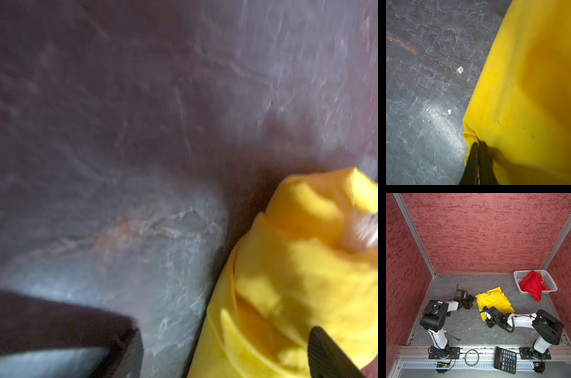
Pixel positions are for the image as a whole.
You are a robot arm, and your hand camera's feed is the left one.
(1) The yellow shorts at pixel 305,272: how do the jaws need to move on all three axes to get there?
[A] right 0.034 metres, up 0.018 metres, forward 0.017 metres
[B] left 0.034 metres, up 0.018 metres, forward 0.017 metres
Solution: [A] right 0.034 metres, up 0.018 metres, forward 0.017 metres
